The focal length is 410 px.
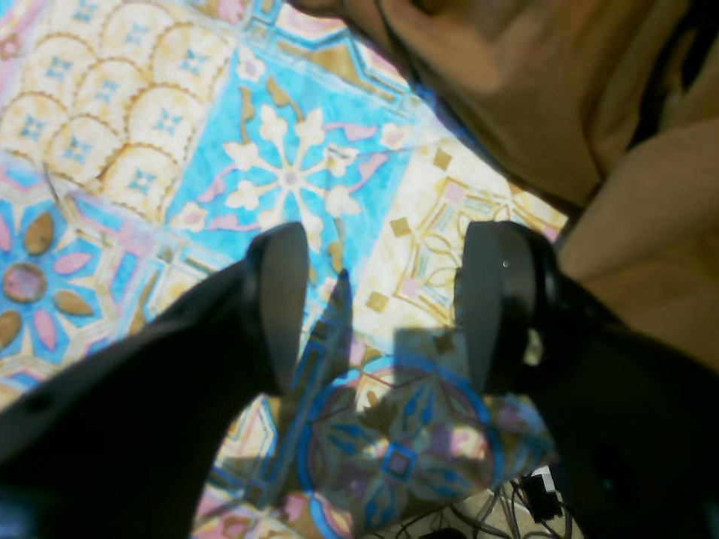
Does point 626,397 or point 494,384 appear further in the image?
point 494,384

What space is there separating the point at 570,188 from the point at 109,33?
0.699ft

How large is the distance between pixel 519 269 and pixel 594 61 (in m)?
0.109

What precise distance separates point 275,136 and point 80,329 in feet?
0.396

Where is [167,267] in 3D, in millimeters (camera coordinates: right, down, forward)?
(-83, -1, 187)

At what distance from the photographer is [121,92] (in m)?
0.191

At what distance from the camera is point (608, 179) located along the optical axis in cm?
14.9

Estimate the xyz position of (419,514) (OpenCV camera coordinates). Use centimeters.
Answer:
(2.6, 10.6, 17.2)

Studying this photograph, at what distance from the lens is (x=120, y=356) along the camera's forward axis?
6.4 cm

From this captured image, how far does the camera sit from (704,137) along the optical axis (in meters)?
0.130

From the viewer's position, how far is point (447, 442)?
16.8cm

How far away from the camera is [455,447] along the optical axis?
0.550 ft

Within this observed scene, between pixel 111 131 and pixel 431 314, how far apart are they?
0.533 feet

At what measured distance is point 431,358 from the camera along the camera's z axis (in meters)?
0.172

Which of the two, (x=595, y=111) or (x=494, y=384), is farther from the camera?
(x=595, y=111)

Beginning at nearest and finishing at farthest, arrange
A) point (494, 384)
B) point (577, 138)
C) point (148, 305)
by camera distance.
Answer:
point (494, 384)
point (577, 138)
point (148, 305)

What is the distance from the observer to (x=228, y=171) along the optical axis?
0.185 m
